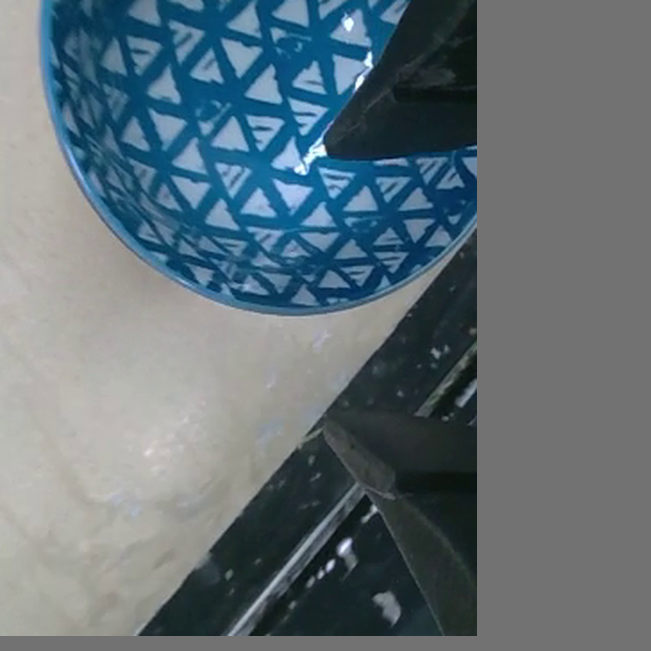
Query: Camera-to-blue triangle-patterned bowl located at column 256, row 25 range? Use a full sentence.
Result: The blue triangle-patterned bowl located at column 256, row 25 appears at a camera distance of 19.3 centimetres.
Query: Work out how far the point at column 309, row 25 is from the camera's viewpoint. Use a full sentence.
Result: In camera coordinates, the point at column 309, row 25 has a depth of 19.5 centimetres.
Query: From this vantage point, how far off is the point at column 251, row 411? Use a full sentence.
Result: In this image, the depth of the point at column 251, row 411 is roughly 24.5 centimetres.
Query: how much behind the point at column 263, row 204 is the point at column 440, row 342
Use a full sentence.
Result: Along the viewing axis, the point at column 440, row 342 lies beyond the point at column 263, row 204 by 6.0 centimetres.
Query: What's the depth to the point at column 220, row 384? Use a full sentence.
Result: From the viewpoint of this photo, the point at column 220, row 384 is 24.1 centimetres away.
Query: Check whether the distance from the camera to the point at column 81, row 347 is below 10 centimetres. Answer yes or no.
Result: no
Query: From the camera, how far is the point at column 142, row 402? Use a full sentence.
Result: The point at column 142, row 402 sits 23.5 centimetres from the camera.
